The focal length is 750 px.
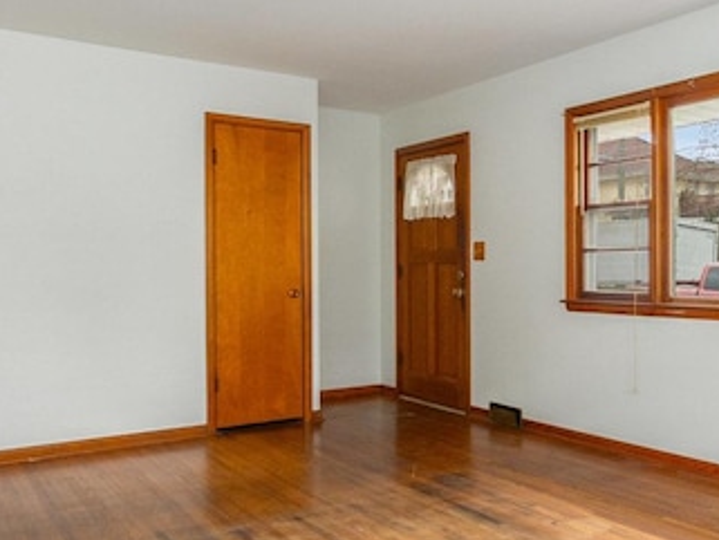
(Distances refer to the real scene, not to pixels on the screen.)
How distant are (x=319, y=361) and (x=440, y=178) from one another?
178 centimetres

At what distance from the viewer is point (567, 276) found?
4.87 metres

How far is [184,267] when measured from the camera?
17.7 feet

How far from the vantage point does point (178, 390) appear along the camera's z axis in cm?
539

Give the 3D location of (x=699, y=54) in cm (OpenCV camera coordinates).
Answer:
(191, -121, 398)

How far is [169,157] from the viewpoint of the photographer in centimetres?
536

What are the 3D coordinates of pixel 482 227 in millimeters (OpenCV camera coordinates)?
(962, -329, 5725)

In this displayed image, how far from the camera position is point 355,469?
4419 millimetres

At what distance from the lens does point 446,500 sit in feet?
12.3

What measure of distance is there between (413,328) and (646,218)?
105 inches

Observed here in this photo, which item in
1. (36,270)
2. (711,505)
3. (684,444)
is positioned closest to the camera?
(711,505)

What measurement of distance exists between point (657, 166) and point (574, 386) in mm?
1556

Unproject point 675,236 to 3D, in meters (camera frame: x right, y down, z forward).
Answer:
(1.88, -0.20, 4.24)

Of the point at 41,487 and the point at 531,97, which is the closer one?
the point at 41,487

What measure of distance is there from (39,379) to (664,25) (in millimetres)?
4331

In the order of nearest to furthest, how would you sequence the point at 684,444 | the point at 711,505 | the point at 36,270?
1. the point at 711,505
2. the point at 684,444
3. the point at 36,270

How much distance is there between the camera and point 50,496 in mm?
4182

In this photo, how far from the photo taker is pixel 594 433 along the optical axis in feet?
15.4

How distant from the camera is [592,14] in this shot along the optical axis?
4103mm

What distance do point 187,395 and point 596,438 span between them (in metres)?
2.78

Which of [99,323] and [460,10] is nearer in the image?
[460,10]

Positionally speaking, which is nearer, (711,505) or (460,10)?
(711,505)

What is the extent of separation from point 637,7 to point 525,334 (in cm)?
236
